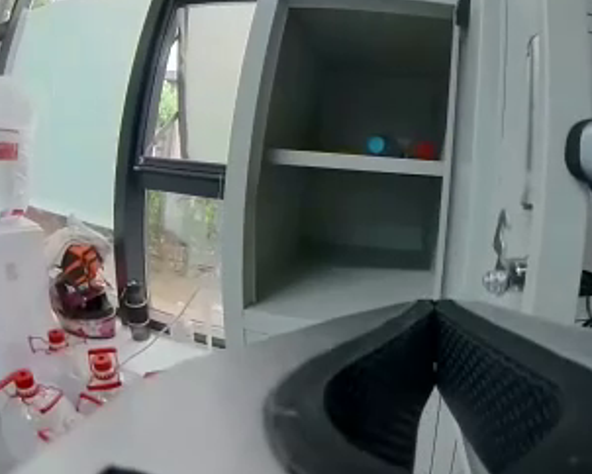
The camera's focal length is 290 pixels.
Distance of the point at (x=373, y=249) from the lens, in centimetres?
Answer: About 72.7 centimetres from the camera.
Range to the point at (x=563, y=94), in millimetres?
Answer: 72 millimetres or so.
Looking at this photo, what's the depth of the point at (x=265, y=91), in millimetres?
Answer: The depth is 371 millimetres.
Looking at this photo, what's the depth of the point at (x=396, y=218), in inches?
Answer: Depth: 27.2 inches.
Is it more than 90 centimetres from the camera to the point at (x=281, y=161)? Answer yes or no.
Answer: no
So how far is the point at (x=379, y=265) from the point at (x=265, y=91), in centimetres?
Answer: Around 41.2 centimetres, point to point.
